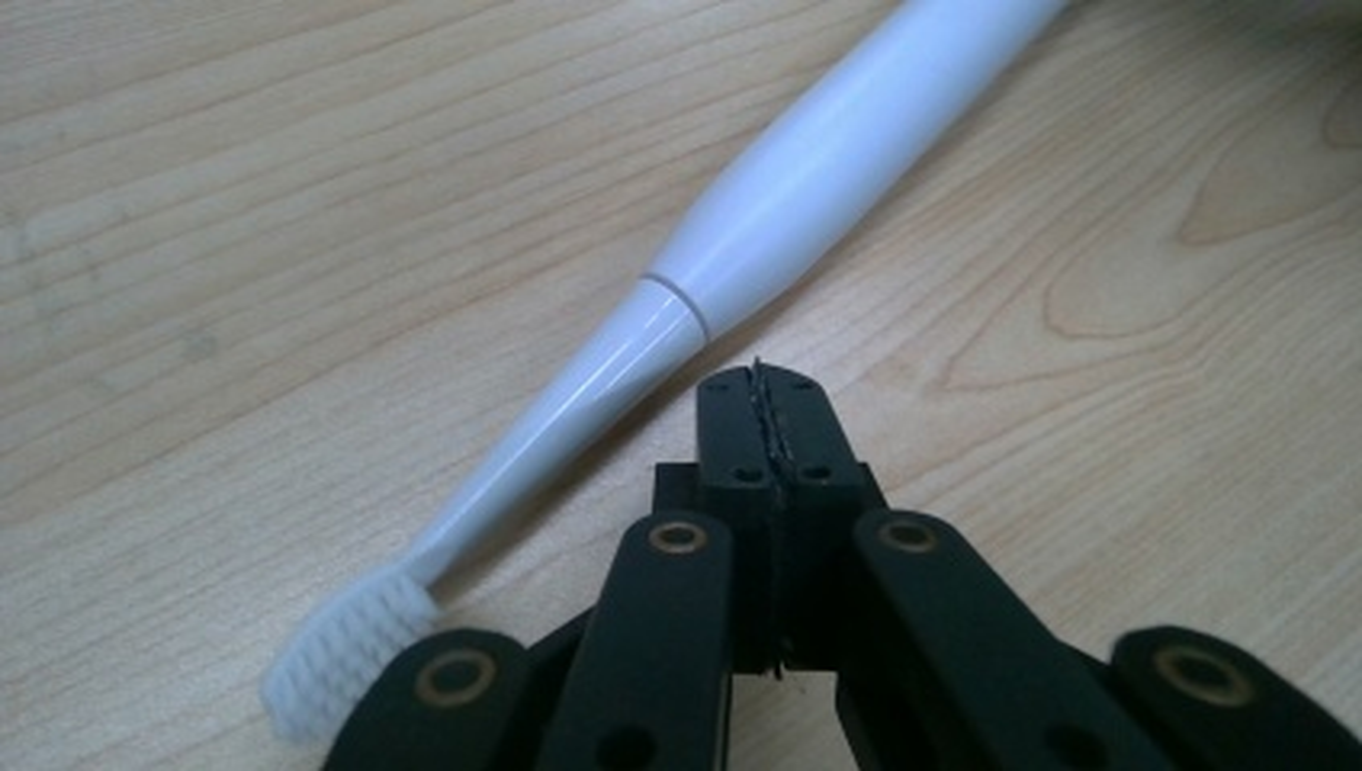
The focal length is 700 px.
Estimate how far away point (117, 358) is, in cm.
11.7
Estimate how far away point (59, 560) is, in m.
0.10
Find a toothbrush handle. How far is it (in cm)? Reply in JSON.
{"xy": [807, 181], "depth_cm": 12.1}
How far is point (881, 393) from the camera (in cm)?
13.0
